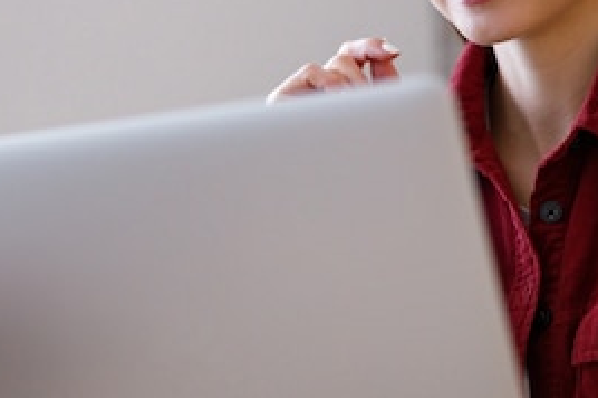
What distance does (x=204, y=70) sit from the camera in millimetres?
3039

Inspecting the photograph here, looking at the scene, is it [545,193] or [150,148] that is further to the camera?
[545,193]

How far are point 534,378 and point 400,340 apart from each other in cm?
69

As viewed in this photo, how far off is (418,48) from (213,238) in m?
2.60

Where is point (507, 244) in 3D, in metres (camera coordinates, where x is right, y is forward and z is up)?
(0.16, 1.46, -0.03)

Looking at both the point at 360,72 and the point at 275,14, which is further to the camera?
the point at 275,14

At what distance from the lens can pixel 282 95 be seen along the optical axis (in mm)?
1445

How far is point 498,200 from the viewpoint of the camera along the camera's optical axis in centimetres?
148

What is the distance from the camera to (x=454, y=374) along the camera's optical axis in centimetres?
73

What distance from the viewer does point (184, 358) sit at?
77 cm

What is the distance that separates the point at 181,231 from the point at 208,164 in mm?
31

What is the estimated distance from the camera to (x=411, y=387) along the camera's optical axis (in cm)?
74

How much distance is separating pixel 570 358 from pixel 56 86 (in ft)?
5.23

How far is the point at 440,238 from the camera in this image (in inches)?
27.9

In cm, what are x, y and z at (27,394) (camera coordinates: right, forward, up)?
(-12, 82, -8)

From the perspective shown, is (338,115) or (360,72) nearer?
(338,115)

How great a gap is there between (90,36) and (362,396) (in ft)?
7.20

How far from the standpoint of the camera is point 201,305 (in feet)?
2.51

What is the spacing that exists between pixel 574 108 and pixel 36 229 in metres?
0.80

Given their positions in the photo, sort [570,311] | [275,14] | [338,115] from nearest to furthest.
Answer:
[338,115]
[570,311]
[275,14]

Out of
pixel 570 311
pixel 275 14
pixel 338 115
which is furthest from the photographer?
pixel 275 14

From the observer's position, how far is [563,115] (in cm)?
152

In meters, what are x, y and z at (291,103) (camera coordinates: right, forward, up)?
(0.00, 0.72, 0.04)
